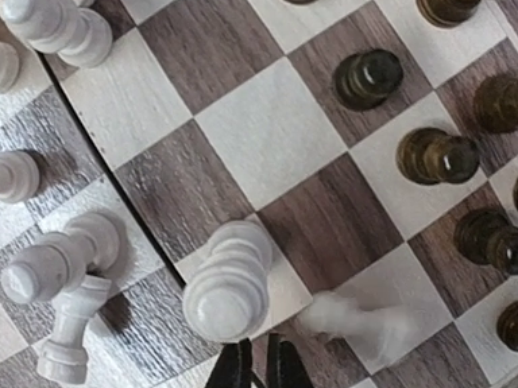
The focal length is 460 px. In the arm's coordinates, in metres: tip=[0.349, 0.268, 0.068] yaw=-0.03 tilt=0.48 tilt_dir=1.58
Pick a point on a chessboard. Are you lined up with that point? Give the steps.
Chessboard: at (211, 121)
Spot straight below the gripper: (261, 315)
Offset right in the picture ≈ -0.013 m
Offset up in the picture ≈ 0.054 m
Picture right, in the arm's axes = (cos(yaw), sin(yaw)) = (cos(-0.03), sin(-0.03)) = (1.000, -0.030)
Picture up, in the arm's axes = (-sin(yaw), cos(yaw)) = (0.030, 1.000)
Move = offset right × picture right + offset up × picture up = -0.013 × (1.000, -0.030) + 0.054 × (0.030, 1.000) = (-0.011, 0.054) m
Goal = tip + move = (0.349, 0.268) + (-0.011, 0.054) = (0.338, 0.322) m
Distance to move = √((-0.011)² + 0.054²) = 0.055 m
Lined up (within 0.02 m)? 0.055 ≥ 0.02, so no
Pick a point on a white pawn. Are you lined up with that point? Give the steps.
White pawn: at (225, 297)
Spot straight below the gripper: (261, 315)
Offset right in the picture ≈ -0.005 m
Offset up in the picture ≈ 0.022 m
Picture right, in the arm's axes = (cos(yaw), sin(yaw)) = (cos(-0.03), sin(-0.03)) = (1.000, -0.030)
Picture up, in the arm's axes = (-sin(yaw), cos(yaw)) = (0.030, 1.000)
Move = offset right × picture right + offset up × picture up = -0.005 × (1.000, -0.030) + 0.022 × (0.030, 1.000) = (-0.004, 0.022) m
Goal = tip + move = (0.349, 0.268) + (-0.004, 0.022) = (0.345, 0.290) m
Distance to move = √((-0.004)² + 0.022²) = 0.022 m
Lined up (within 0.02 m)? 0.022 ≥ 0.02, so no
